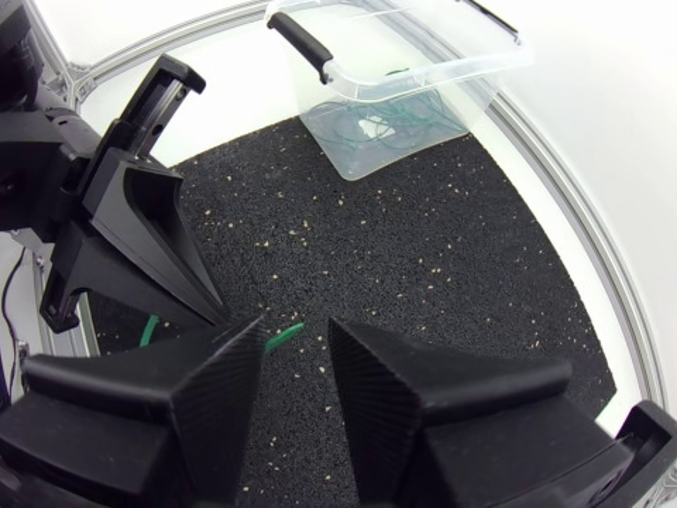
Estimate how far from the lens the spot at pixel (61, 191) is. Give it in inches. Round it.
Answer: 4
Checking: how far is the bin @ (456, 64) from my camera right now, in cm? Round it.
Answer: 24
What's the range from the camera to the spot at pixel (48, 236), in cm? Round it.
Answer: 10
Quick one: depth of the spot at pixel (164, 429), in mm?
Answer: 33
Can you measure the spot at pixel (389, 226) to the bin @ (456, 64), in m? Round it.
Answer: 0.20
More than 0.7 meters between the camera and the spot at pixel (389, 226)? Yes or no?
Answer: no
